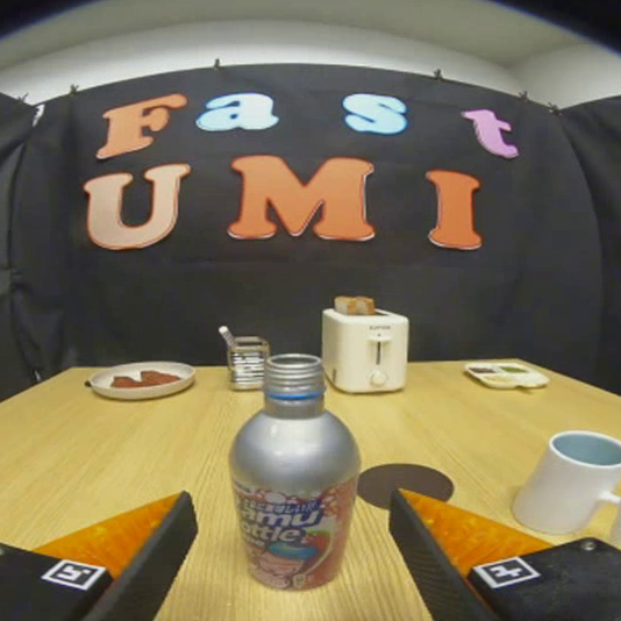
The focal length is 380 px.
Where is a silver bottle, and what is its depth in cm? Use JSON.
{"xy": [297, 457], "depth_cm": 17.1}
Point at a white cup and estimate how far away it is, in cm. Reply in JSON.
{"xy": [565, 492], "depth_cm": 22.4}
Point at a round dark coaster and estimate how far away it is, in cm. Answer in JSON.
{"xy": [384, 477], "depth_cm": 36.5}
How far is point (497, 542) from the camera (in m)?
0.09
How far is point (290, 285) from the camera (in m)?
0.93
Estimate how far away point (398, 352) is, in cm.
61.0
